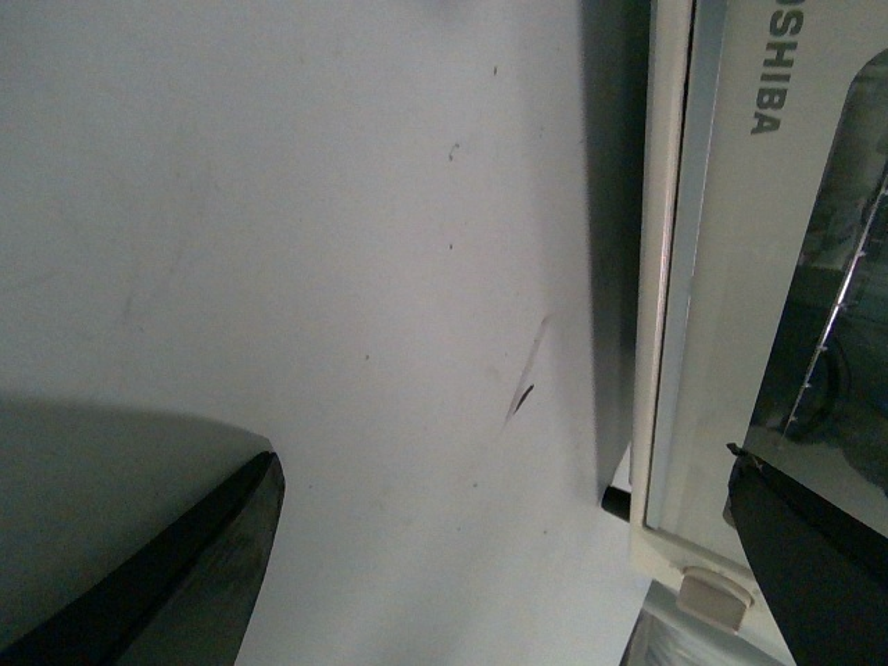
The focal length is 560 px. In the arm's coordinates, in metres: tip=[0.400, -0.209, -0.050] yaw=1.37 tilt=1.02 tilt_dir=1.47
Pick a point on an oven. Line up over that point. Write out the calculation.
Oven: pixel (722, 278)
Spot straight below the gripper: (359, 407)
Offset right in the image ≈ 0.104 m
Offset up in the image ≈ 0.012 m
Image right, in the arm's axes = (cos(yaw), sin(yaw)) = (cos(1.37), sin(1.37)) = (0.199, 0.980)
Image up, in the arm's axes = (-sin(yaw), cos(yaw)) = (-0.980, 0.199)
Move = offset right × image right + offset up × image up = 0.104 × (0.199, 0.980) + 0.012 × (-0.980, 0.199) = (0.009, 0.104) m
New position = tip + move = (0.400, -0.209) + (0.009, 0.104) = (0.409, -0.105) m
Length of the move = √(0.009² + 0.104²) = 0.104 m
Lined up before moving (within 0.02 m)? 0.104 ≥ 0.02, so no
